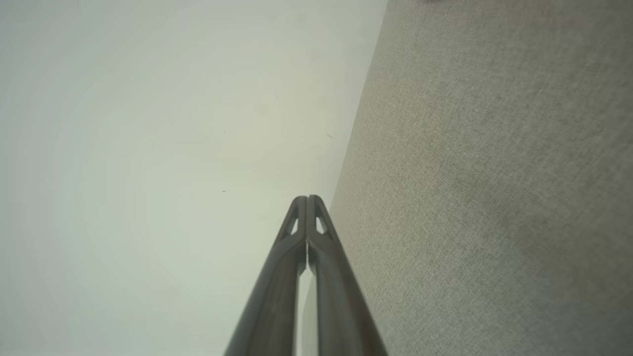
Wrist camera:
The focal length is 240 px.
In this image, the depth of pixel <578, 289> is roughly 4.2 inches.
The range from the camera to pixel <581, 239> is 4.1 inches.
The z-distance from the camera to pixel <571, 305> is 4.2 inches.
